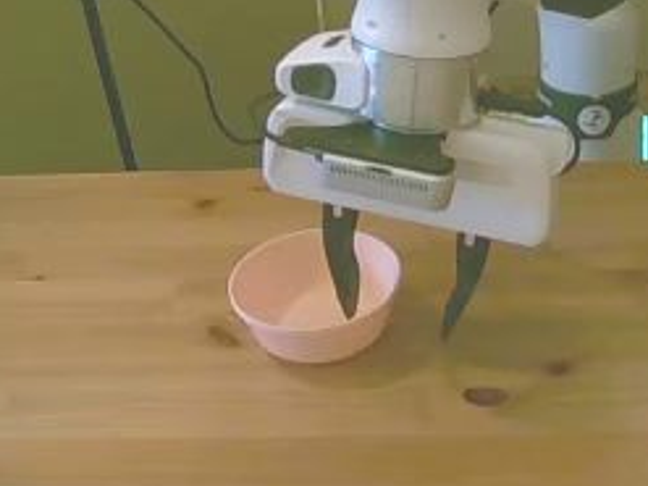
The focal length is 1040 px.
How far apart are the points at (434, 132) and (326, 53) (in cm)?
8.5
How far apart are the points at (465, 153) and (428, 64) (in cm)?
7.0
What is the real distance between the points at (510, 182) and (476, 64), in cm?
7.9
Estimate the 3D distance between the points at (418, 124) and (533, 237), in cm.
10.8
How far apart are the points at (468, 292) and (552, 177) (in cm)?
10.8
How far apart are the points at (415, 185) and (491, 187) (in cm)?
5.1
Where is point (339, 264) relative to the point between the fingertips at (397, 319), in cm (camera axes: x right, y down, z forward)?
-4.0, -4.0, -2.2
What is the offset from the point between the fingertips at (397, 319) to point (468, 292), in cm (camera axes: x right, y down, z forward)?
5.0, -2.1, -4.2
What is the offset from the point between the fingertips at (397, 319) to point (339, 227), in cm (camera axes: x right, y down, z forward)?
-3.8, -6.6, -3.7
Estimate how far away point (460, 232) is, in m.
0.693
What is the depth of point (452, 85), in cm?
62.3
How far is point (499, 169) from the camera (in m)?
0.658
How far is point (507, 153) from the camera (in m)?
0.648
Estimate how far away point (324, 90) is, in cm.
64.6
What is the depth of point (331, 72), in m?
0.638
